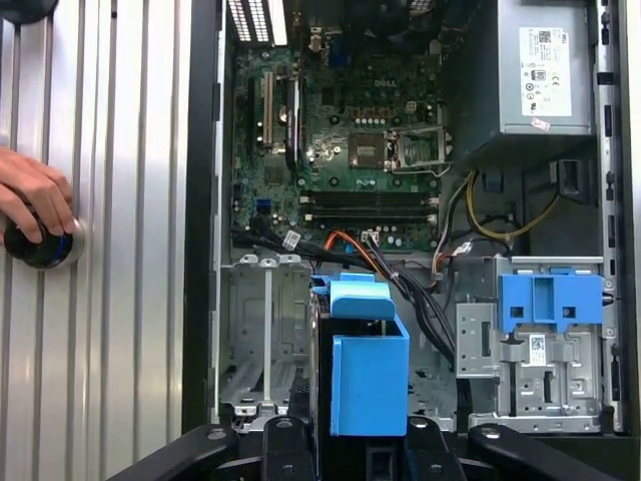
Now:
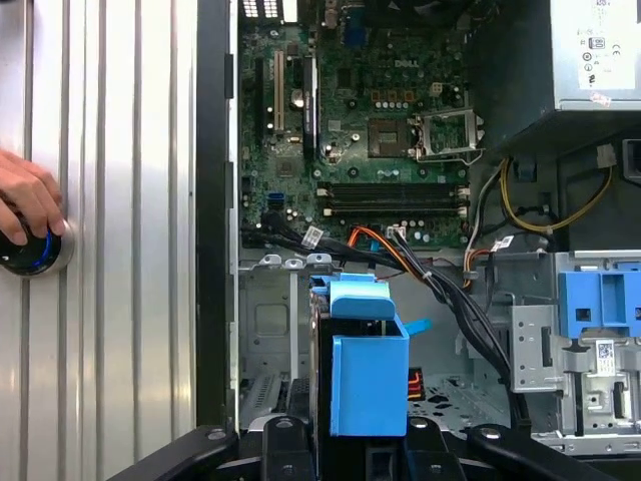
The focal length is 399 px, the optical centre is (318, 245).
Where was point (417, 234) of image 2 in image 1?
[390, 239]
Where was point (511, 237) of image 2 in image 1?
[468, 243]
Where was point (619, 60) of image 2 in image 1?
[558, 90]
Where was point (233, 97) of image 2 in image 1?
[220, 120]
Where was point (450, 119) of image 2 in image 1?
[423, 134]
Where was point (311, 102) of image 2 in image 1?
[293, 120]
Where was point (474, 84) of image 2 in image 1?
[446, 102]
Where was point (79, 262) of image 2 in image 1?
[88, 257]
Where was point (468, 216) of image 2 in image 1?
[438, 223]
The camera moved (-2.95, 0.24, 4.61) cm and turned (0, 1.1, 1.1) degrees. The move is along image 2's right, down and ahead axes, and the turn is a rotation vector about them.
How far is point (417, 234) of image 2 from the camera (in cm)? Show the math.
Same point in image 1: (390, 239)
Lens distortion: small
Corrected for the turn = (390, 239) rotated by (0, -1.1, -1.1) degrees = (382, 238)
Parallax in x = 382 - 417 = -35 px
Pixels from centre = 382 - 318 = 64 px
Depth = (focal length * move right - pixels from centre * move ahead) / parallax = (399 * (-2.95) - 64 * 4.61) / (-35) = (-1177.05 - 295.04) / (-35) = -1472.09 / (-35) = 42.1 cm
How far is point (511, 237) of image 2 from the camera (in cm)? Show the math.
Same point in image 1: (468, 243)
Lens distortion: small
Corrected for the turn = (468, 243) rotated by (0, -1.1, -1.1) degrees = (459, 240)
Parallax in x = 459 - 511 = -52 px
Pixels from centre = 459 - 318 = 141 px
Depth = (focal length * move right - pixels from centre * move ahead) / parallax = (399 * (-2.95) - 141 * 4.61) / (-52) = (-1177.05 - 650.01) / (-52) = -1827.06 / (-52) = 35.1 cm
